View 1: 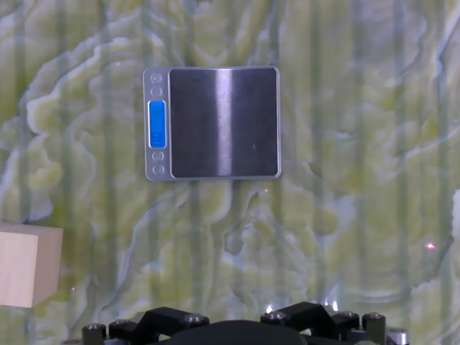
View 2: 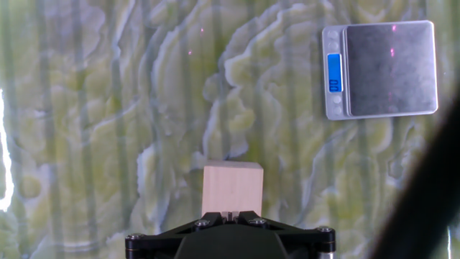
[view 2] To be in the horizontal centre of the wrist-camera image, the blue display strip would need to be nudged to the left.
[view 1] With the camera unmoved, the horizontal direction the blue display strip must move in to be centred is right.
